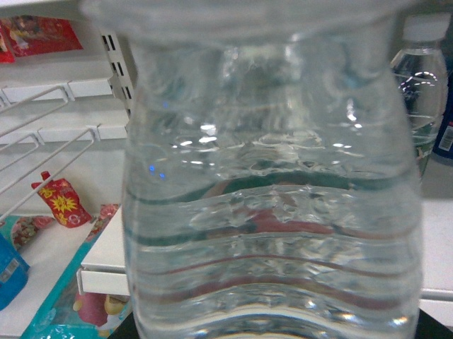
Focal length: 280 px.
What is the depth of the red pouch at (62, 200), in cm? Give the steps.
Actual size ≈ 14.2 cm
Edge pixels: (49, 182), (79, 225)
Apparent size = sqrt((79 - 49)^2 + (225 - 182)^2) = 52 px
Depth = focal length * actual size / apparent size = 280 * 14.2 / 52 = 76.5 cm
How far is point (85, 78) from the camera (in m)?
0.565
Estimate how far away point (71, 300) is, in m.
0.537
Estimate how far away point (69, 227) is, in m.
0.764
